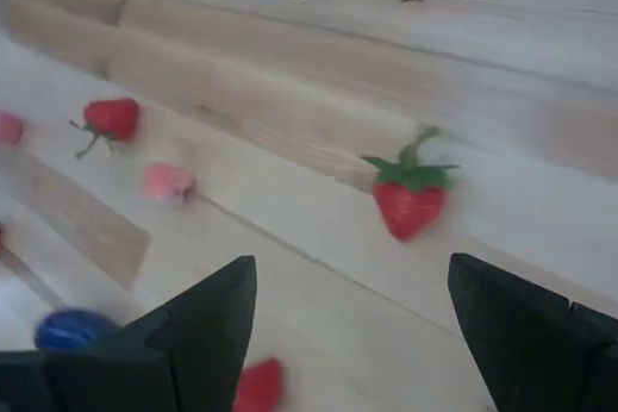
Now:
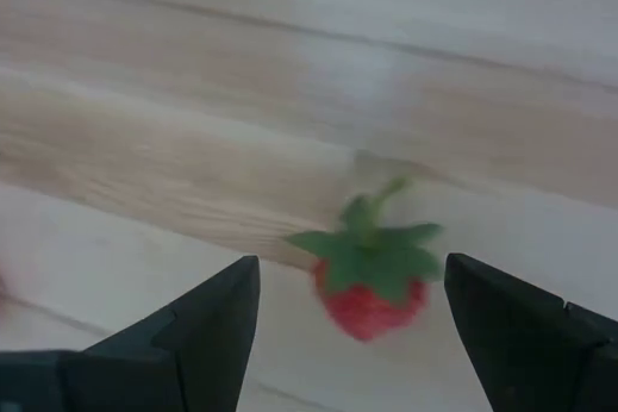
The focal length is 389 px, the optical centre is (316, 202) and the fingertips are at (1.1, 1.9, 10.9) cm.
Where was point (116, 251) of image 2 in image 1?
[264, 173]
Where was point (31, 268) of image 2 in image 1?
[214, 177]
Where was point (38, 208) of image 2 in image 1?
[226, 143]
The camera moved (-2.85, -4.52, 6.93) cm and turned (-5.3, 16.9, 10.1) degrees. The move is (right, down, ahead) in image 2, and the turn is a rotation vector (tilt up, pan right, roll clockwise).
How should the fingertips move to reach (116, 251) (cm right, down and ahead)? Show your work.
Match in image 1: (264, 173)
Lens distortion: small
With the camera's turn undone = (264, 173) rotated by (5.3, -16.9, -10.1) degrees = (130, 153)
Parallax in y = 153 − 251 = -98 px
Pixels from centre = 153 − 202 = -49 px
Depth = (focal length × move down − pixels from centre × move ahead) ÷ parallax = (389 × (-4.52) − (-49) × 6.93) ÷ (-98) = (-1758.28 − (-339.57)) ÷ (-98) = -1418.71 ÷ (-98) = 14.5 cm
Right of the camera ≈ -7.6 cm
Down from the camera ≈ 1.9 cm
Offset = (right, down, depth) − fingertips = (-7.6, 1.9, 14.5) − (1.1, 1.9, 10.9) = (-8.7, 0.0, 3.6) cm
Between the fingers? no
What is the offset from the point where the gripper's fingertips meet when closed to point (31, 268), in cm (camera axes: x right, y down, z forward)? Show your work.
Match in image 1: (214, 177)
Lens distortion: small
With the camera's turn undone = (214, 177) rotated by (5.3, -16.9, -10.1) degrees = (69, 167)
Parallax in y = 167 − 268 = -101 px
Pixels from centre = 167 − 202 = -35 px
Depth = (focal length × move down − pixels from centre × move ahead) ÷ parallax = (389 × (-4.52) − (-35) × 6.93) ÷ (-101) = (-1758.28 − (-242.55)) ÷ (-101) = -1515.73 ÷ (-101) = 15.0 cm
Right of the camera ≈ -11.2 cm
Down from the camera ≈ 2.6 cm
Offset = (right, down, depth) − fingertips = (-11.2, 2.6, 15.0) − (1.1, 1.9, 10.9) = (-12.3, 0.7, 4.1) cm
Between the fingers? no
